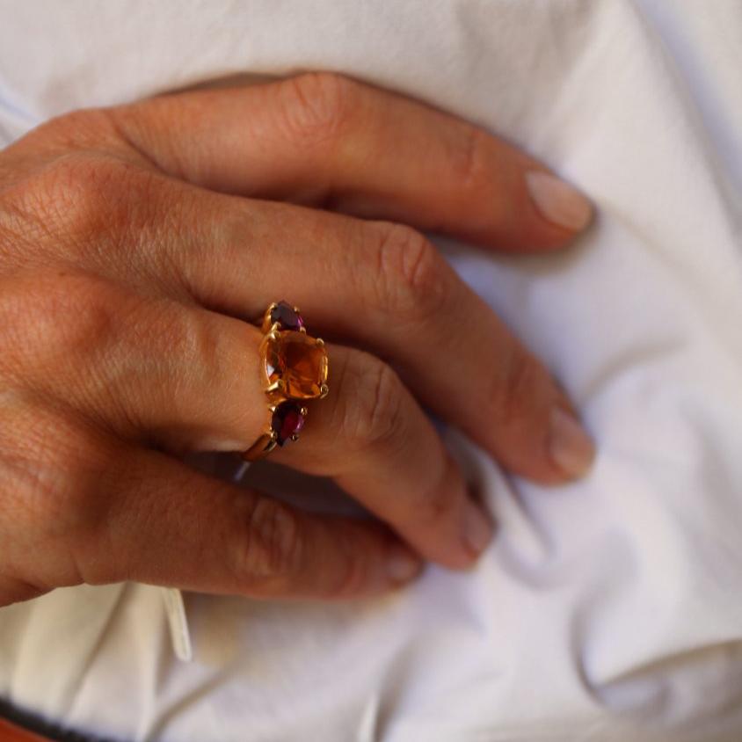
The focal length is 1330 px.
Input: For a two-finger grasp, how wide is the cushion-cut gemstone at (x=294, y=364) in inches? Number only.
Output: 0.4
